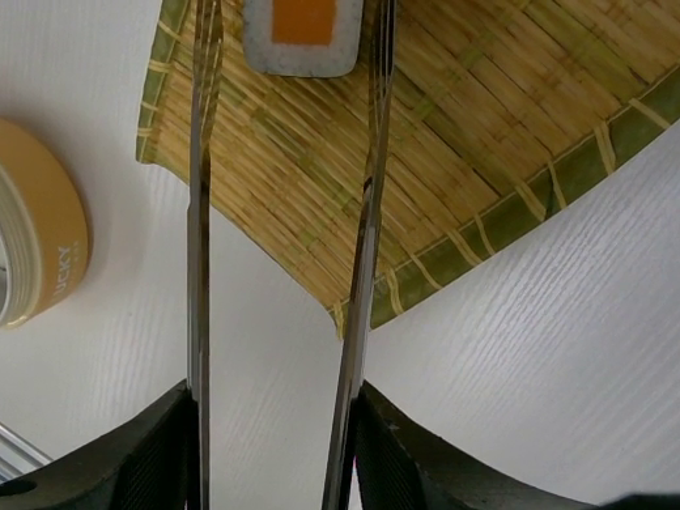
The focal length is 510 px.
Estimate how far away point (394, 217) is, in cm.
19.8
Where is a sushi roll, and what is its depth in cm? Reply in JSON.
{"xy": [294, 38], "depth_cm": 17.4}
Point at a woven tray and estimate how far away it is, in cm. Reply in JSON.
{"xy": [525, 98], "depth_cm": 17.1}
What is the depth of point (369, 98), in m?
0.194
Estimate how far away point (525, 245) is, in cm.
20.5
